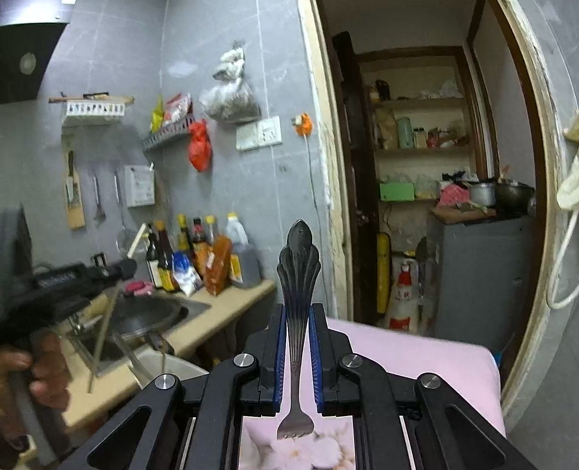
Which is nearer to us in this shot, the doorway located at 420,197 or the white utensil caddy located at 171,367?
Answer: the white utensil caddy
Say the depth of the point at 443,301. [cm] No need to be exact.
Answer: 96 cm
Estimate, in the real 3D scene, the distance from the point at 416,47 to the metal fork located at 297,284. [cm] No need to be exact.
Answer: 217 cm
